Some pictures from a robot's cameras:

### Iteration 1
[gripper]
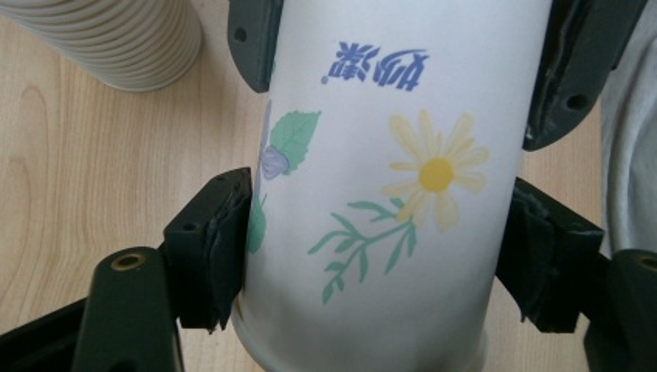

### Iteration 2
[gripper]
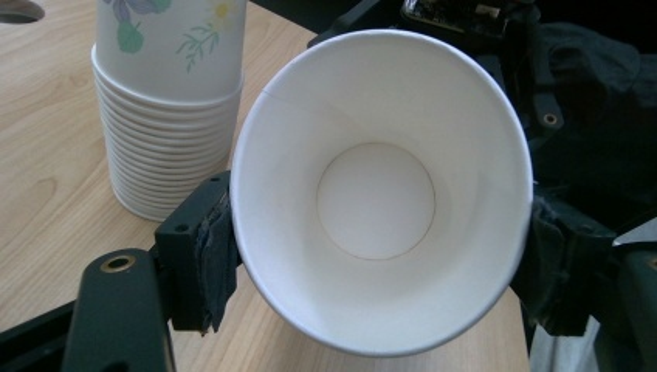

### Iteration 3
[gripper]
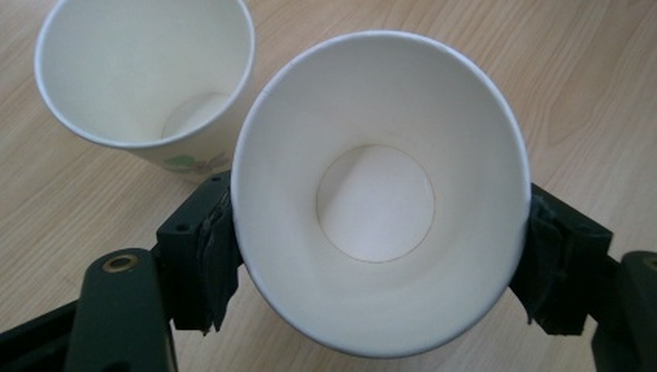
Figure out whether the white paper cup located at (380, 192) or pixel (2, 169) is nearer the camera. white paper cup located at (380, 192)
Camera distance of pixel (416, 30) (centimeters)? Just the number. 21.4
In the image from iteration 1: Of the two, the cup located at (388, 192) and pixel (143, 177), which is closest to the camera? cup located at (388, 192)
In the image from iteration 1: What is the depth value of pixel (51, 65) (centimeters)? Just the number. 19.7
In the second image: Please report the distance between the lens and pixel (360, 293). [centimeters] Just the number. 9.7
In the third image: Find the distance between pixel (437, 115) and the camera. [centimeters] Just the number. 9.8
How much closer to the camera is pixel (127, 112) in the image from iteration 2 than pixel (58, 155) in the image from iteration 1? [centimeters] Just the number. 3.4
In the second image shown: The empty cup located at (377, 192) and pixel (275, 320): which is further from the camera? pixel (275, 320)
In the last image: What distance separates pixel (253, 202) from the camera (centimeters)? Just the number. 9.0
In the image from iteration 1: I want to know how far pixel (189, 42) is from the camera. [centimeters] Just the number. 18.8
